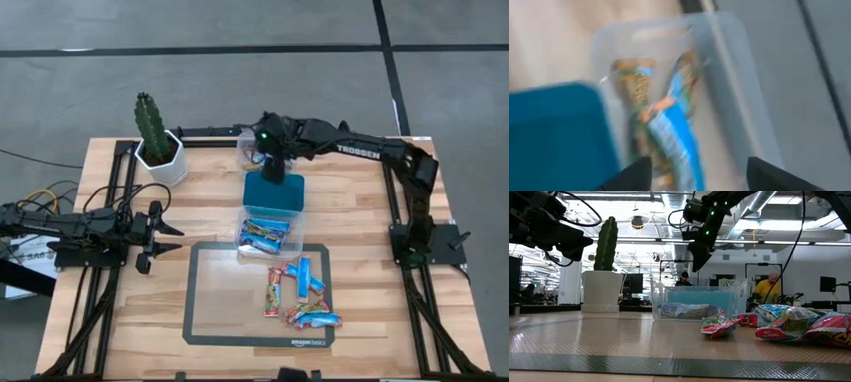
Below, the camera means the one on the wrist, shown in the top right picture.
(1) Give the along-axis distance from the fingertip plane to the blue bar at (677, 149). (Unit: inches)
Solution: About 4.2 inches along the axis.
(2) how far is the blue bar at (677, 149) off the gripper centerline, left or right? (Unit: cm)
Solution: Around 1.0 centimeters to the left.
